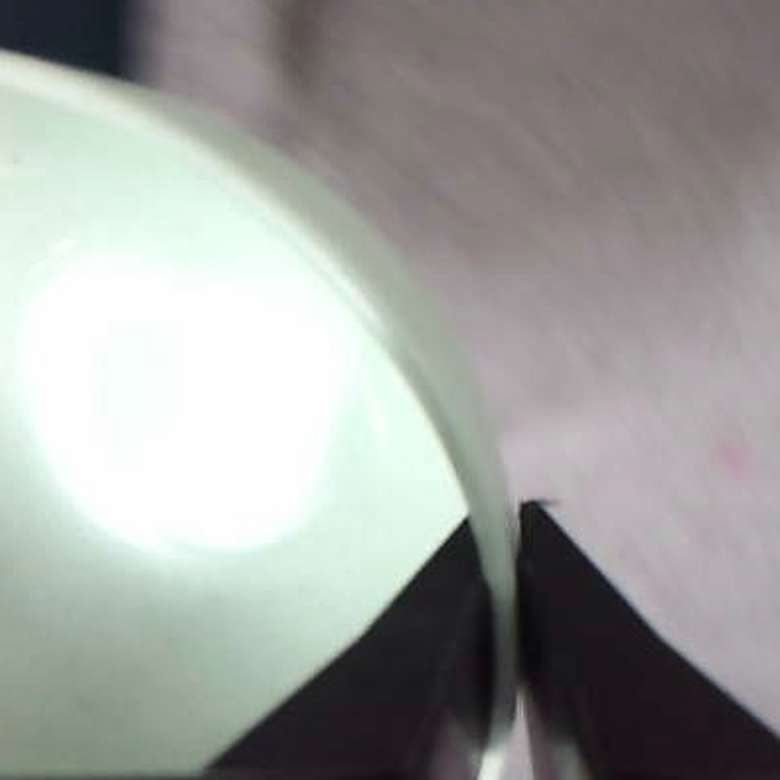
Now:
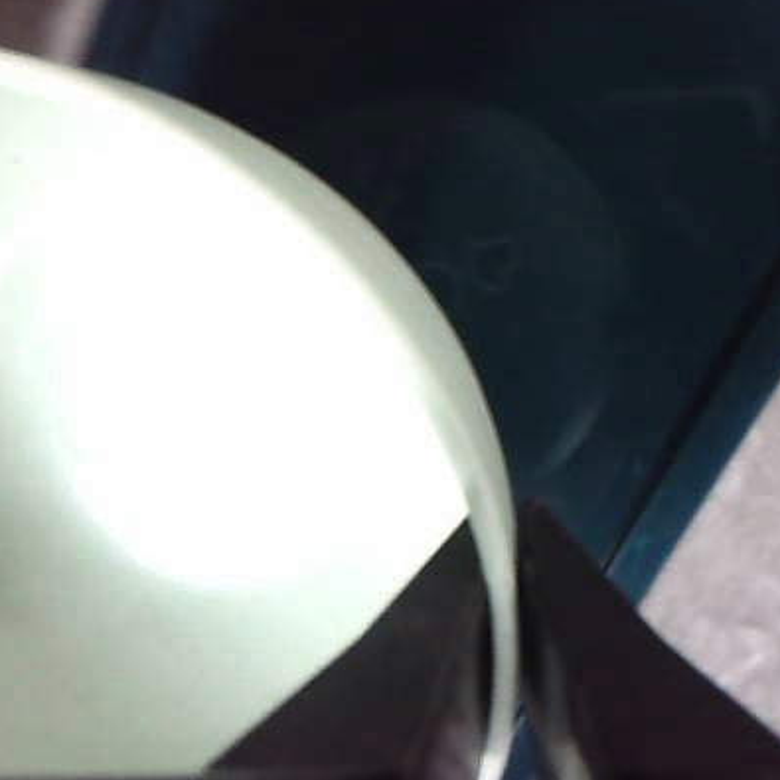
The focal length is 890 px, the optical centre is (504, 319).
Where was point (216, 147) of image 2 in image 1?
moved
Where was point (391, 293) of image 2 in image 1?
moved
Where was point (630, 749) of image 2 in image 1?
on the gripper
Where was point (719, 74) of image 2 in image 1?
out of view
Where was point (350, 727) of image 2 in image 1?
on the gripper
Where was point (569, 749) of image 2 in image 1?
on the gripper
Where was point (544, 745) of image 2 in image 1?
on the gripper
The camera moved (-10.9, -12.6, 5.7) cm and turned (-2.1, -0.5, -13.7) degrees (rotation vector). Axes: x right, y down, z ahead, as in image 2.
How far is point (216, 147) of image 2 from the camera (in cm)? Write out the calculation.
In image 1: it moved, so can't triangulate
Estimated depth: about 9.1 cm
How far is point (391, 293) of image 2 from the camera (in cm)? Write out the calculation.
In image 1: it moved, so can't triangulate
Estimated depth: about 9.9 cm
